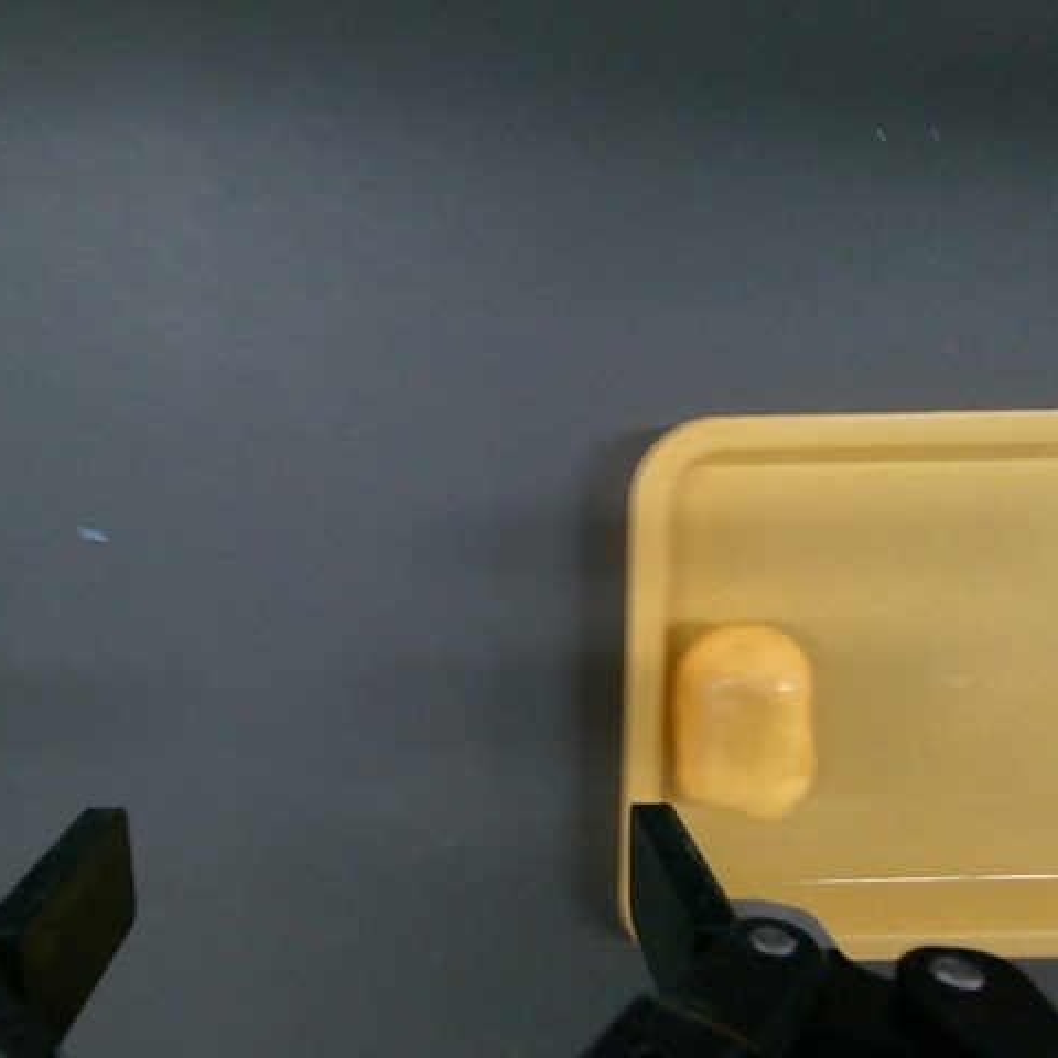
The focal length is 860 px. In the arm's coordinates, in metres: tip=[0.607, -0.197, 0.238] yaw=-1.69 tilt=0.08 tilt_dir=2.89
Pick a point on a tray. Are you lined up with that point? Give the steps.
Tray: at (959, 530)
Going straight down, the gripper lands at: (420, 585)
Gap right in the picture ≈ 0.246 m
Gap up in the picture ≈ 0.023 m
Picture right, in the arm's axes = (cos(yaw), sin(yaw)) = (cos(-1.69), sin(-1.69)) = (-0.119, -0.993)
Picture up, in the arm's axes = (-sin(yaw), cos(yaw)) = (0.993, -0.119)
Move = gap right · picture right + gap up · picture up = 0.246 · (-0.119, -0.993) + 0.023 · (0.993, -0.119) = (-0.006, -0.247) m
Goal = tip + move = (0.607, -0.197) + (-0.006, -0.247) = (0.601, -0.444) m
Distance to move = √((-0.006)² + (-0.247)²) = 0.247 m
Lined up (within 0.02 m)? 0.247 ≥ 0.02, so no
